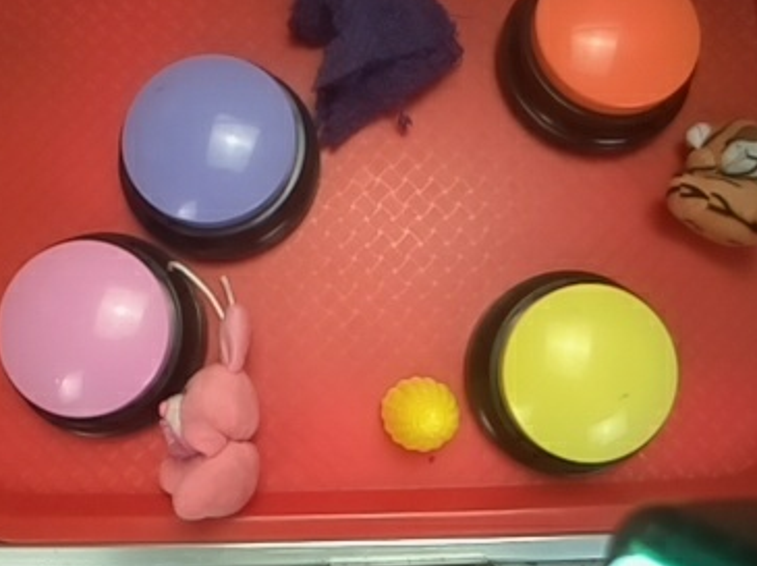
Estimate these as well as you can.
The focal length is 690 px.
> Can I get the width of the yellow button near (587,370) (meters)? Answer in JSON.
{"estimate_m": 0.068}
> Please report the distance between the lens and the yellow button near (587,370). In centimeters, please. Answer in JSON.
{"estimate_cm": 25.9}
